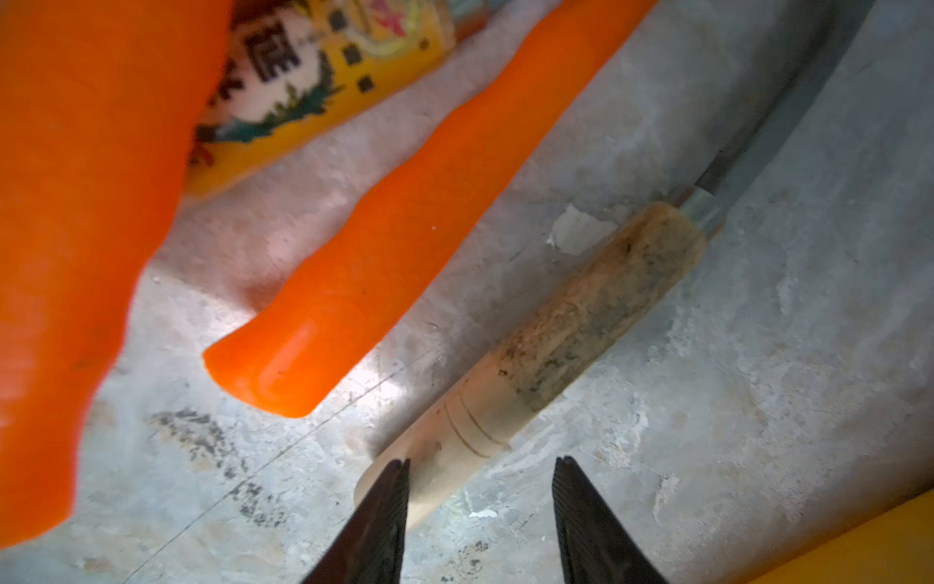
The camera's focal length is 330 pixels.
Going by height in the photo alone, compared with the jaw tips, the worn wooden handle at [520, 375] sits higher.
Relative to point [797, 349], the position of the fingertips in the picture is lower.
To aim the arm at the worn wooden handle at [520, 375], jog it 0.012 m right and 0.027 m up.
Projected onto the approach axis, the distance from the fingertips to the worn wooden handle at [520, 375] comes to 0.009 m.
